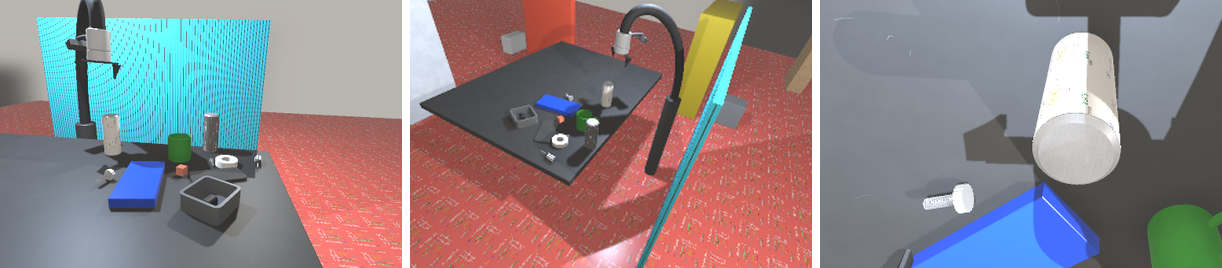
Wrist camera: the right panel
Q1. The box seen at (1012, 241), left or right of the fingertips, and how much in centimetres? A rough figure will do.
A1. 6 centimetres left, more or less.

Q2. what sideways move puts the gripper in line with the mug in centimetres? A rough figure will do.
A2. 11 centimetres right, more or less.

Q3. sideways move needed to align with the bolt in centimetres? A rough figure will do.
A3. Maybe 11 centimetres left.

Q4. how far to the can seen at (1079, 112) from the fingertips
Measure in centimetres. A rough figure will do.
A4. I estimate 12 centimetres.

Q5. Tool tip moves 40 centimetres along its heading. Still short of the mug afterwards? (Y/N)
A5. N.

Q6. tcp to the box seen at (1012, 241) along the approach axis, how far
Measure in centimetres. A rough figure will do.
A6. Roughly 22 centimetres.

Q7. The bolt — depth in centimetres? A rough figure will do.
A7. I'd estimate 42 centimetres.

